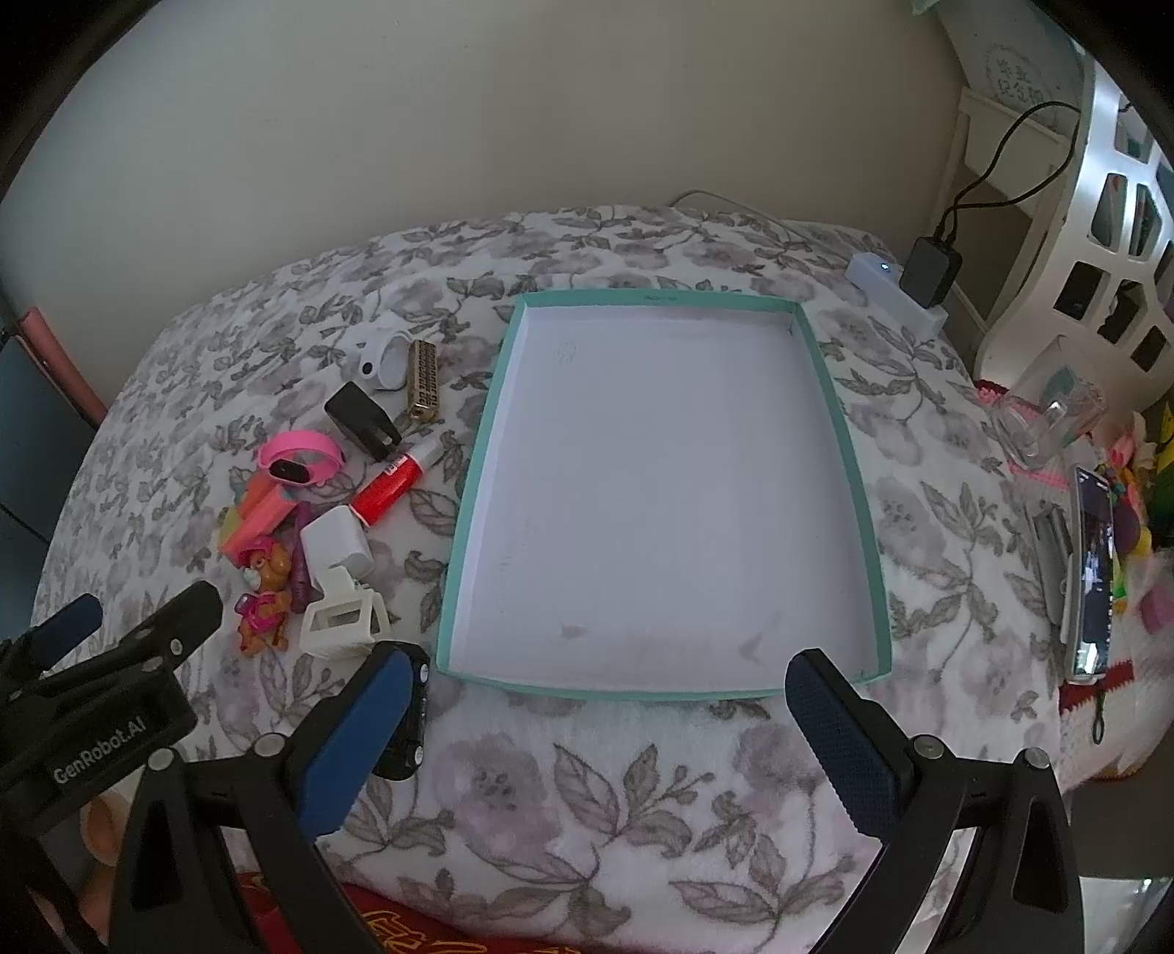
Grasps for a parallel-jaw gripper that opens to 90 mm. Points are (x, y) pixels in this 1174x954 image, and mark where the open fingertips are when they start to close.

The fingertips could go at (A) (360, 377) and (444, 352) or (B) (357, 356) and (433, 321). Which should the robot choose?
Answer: A

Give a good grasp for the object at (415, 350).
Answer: [[360, 385], [440, 360]]

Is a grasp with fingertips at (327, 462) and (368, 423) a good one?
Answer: No

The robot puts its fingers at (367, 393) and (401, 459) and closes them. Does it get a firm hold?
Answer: No

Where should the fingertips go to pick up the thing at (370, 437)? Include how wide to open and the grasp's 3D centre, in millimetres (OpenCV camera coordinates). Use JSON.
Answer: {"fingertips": [[349, 454], [384, 404]], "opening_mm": 49, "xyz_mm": [-172, -66, 306]}

